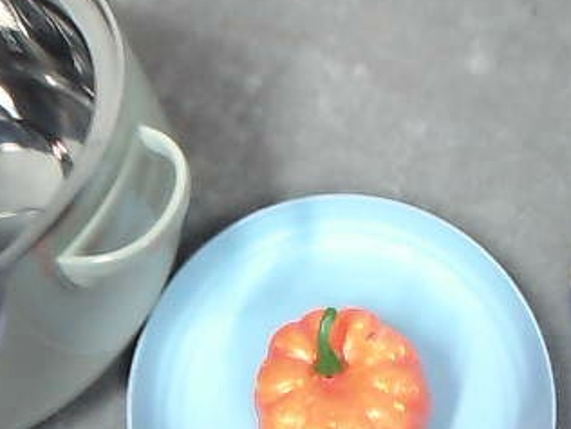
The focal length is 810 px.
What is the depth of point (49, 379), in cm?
36.8
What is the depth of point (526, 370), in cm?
38.6
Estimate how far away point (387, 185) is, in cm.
46.9
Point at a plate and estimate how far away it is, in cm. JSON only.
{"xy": [458, 317], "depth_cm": 41.4}
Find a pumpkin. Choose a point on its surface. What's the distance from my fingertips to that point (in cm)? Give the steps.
Where the fingertips would meet: pixel (290, 272), depth: about 13.4 cm
Pumpkin: pixel (342, 399), depth: about 34.5 cm
Ahead = object depth - fingertip depth = 34.5 - 13.4 = 21.1 cm
Right of the fingertips: about 2.2 cm
Down from the fingertips: about 9.4 cm
Distance = sqrt(ahead^2 + right^2 + down^2) = sqrt(21.1^2 + 2.2^2 + 9.4^2) = 23.2 cm
